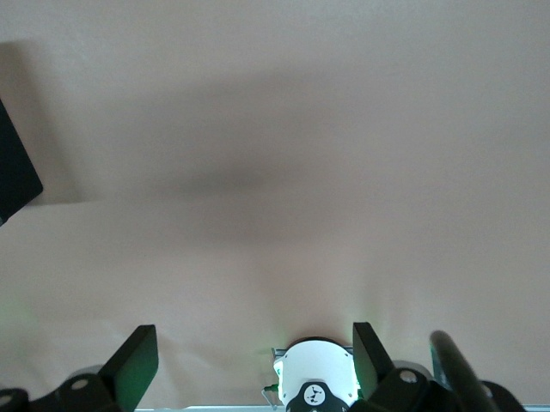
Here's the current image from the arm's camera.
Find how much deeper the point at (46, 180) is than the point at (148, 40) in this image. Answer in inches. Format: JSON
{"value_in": 4.7}
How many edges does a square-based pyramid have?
Eight edges
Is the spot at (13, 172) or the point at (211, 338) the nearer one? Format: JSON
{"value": "spot at (13, 172)"}
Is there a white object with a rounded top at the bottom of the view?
Yes, a white object with a rounded top is there.
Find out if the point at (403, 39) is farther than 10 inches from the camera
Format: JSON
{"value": true}
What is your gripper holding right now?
Nothing, as there is no object between the jaws.
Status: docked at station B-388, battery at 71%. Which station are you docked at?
B-388
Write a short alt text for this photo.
A robot's wrist view of a mostly blank, pale surface, with dark gripper parts along the bottom and a dark object at the left edge.
